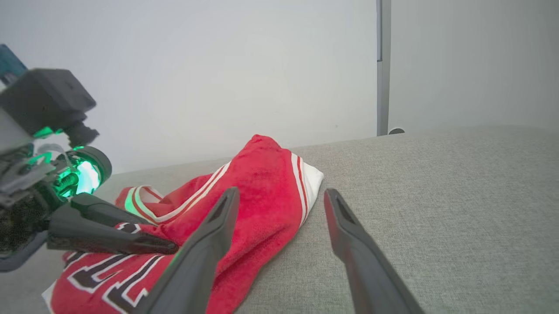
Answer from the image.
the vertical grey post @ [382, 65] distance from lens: 50 cm
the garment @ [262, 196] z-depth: 20 cm
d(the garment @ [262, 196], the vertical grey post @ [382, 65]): 47 cm
